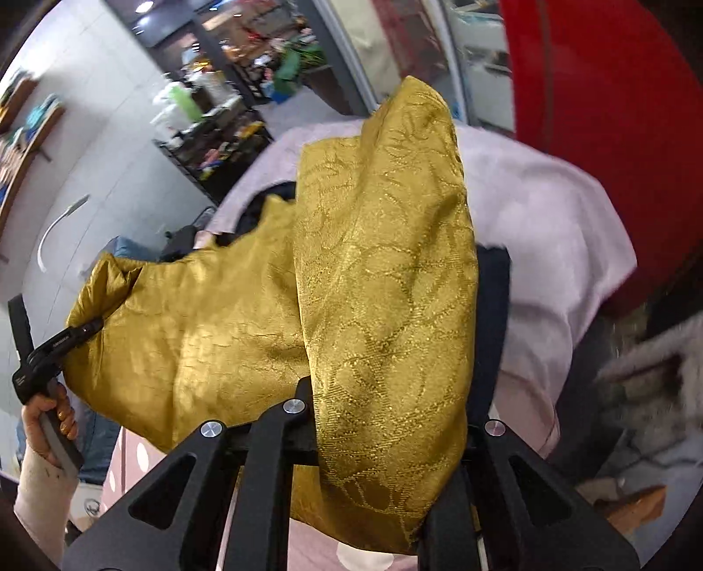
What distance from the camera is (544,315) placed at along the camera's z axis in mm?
257

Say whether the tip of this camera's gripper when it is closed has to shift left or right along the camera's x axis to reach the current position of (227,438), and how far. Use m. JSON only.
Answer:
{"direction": "left", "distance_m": 0.038}

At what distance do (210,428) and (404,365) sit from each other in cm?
6.0

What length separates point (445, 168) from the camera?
0.274 feet

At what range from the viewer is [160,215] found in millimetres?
1264

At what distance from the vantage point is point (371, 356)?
6.5 cm

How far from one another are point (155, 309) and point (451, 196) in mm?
304

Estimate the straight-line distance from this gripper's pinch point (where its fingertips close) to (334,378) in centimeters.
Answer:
6.5

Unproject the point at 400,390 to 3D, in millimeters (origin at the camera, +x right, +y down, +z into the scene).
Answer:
(12, 24, 62)

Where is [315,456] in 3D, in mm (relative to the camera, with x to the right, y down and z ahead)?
(-10, 47, 66)

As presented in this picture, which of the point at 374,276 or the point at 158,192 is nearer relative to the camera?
the point at 374,276

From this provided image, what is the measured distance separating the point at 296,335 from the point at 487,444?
0.425 feet

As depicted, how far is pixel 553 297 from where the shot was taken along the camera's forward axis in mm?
259

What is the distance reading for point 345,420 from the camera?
62 mm

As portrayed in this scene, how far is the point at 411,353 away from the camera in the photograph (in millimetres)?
65

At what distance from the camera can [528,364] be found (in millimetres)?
250

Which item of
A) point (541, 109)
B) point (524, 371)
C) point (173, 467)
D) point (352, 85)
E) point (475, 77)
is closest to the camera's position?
point (173, 467)

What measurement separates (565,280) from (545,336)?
0.078 meters

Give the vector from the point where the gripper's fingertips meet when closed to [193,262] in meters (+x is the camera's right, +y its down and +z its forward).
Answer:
(-0.171, -0.066, 0.132)

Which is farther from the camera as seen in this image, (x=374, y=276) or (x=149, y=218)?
(x=149, y=218)

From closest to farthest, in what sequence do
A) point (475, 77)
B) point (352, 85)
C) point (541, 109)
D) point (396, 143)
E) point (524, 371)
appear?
point (396, 143), point (524, 371), point (541, 109), point (475, 77), point (352, 85)

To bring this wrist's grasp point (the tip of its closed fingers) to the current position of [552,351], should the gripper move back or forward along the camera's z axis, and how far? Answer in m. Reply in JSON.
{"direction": "forward", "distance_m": 0.115}

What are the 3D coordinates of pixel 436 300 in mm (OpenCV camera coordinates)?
(23, 3, 69)

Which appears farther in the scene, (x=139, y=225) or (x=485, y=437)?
(x=139, y=225)

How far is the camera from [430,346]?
2.55 inches

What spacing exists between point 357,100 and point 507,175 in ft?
6.340
